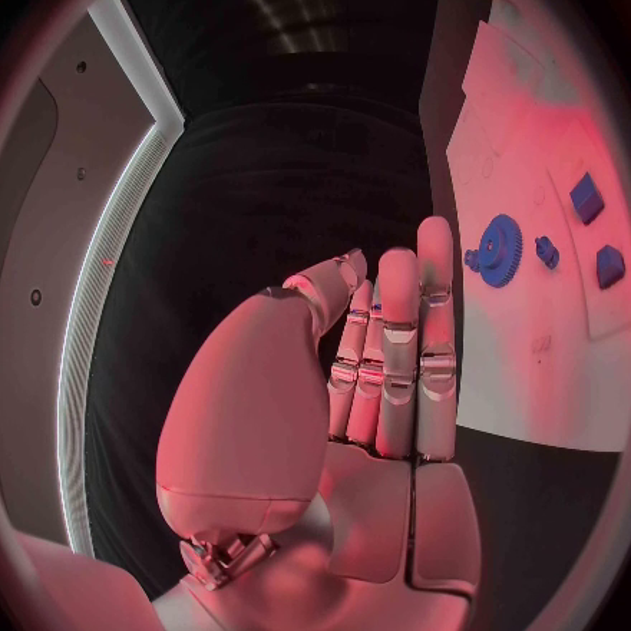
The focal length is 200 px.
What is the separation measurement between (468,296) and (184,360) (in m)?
0.86

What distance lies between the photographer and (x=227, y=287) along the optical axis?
2.250 ft

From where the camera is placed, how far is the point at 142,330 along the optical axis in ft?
2.34

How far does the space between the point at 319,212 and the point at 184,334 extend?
2.146 feet

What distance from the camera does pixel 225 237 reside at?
73.5 cm

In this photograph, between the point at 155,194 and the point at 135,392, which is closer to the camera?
the point at 135,392

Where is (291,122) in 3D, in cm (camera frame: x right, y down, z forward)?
(-11.3, -80.7, 83.4)

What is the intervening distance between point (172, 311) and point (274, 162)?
0.70 meters

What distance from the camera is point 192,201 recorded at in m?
0.82

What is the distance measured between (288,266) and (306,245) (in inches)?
3.33

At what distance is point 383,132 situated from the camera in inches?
29.21

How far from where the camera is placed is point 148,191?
0.94 meters

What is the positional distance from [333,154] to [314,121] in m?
0.24

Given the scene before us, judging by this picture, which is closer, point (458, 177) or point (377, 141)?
point (458, 177)

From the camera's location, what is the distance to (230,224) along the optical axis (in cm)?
74.6

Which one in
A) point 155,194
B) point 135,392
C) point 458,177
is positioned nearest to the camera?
point 458,177

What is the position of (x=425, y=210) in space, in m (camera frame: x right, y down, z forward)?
(0.426, -0.331, 0.656)

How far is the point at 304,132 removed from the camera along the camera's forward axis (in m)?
0.80

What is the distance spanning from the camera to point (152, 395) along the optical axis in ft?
2.12

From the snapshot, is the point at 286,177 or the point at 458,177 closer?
the point at 458,177

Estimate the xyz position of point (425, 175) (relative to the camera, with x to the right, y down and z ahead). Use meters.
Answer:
(0.467, -0.478, 0.683)

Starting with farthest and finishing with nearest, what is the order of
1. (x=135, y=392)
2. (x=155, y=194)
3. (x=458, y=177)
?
(x=155, y=194), (x=135, y=392), (x=458, y=177)

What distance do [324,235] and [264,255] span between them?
0.740ft
